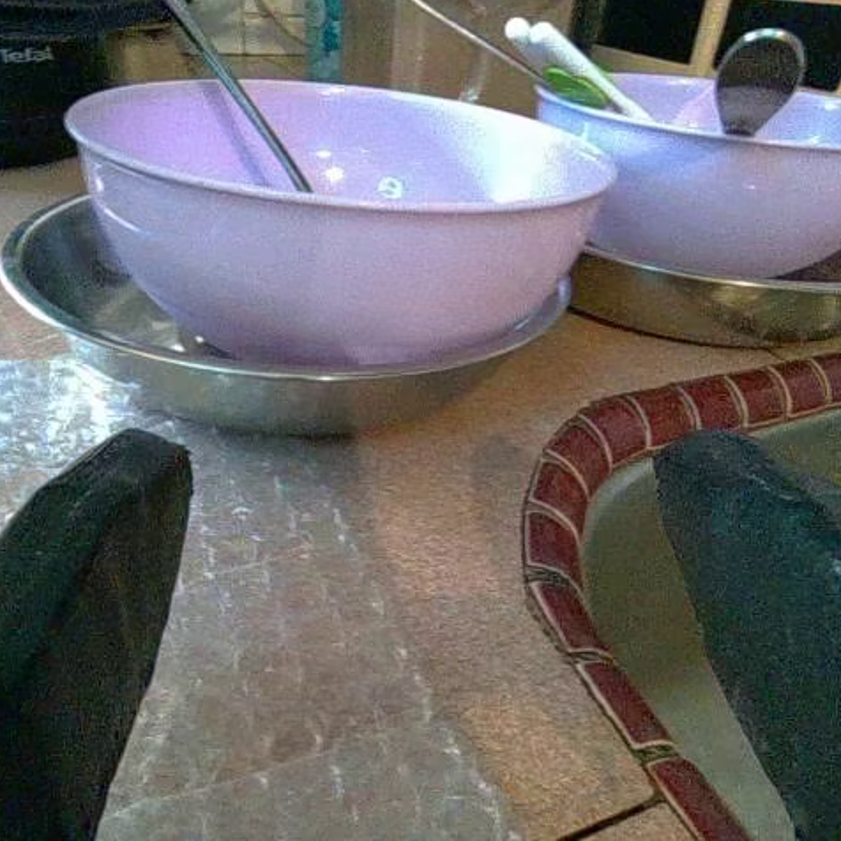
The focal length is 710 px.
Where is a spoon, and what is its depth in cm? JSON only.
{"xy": [758, 76], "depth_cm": 18.6}
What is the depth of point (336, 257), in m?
0.14
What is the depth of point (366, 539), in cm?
15.2
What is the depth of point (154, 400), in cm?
17.6
